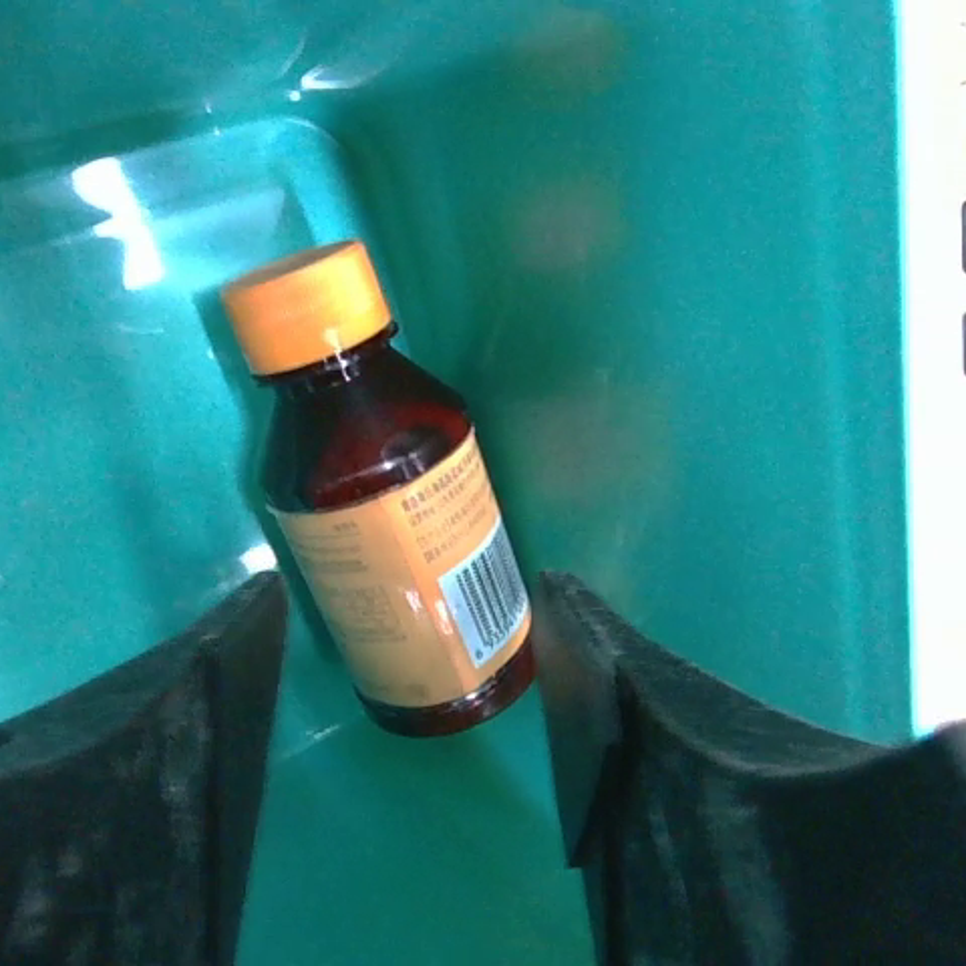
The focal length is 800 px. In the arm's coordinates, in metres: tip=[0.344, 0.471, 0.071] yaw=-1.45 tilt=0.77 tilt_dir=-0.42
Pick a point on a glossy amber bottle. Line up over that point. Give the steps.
Glossy amber bottle: at (385, 544)
Going straight down, the gripper lands at: (410, 583)
Gap right in the picture ≈ -0.004 m
Gap up in the picture ≈ 0.008 m
Picture right, in the arm's axes = (cos(yaw), sin(yaw)) = (cos(-1.45), sin(-1.45)) = (0.121, -0.993)
Picture up, in the arm's axes = (-sin(yaw), cos(yaw)) = (0.993, 0.121)
Move = gap right · picture right + gap up · picture up = -0.004 · (0.121, -0.993) + 0.008 · (0.993, 0.121) = (0.007, 0.005) m
New position = tip + move = (0.344, 0.471) + (0.007, 0.005) = (0.351, 0.476) m
Length of the move = √(0.007² + 0.005²) = 0.009 m
Already lined up (within 0.02 m)? 0.009 < 0.02, so yes
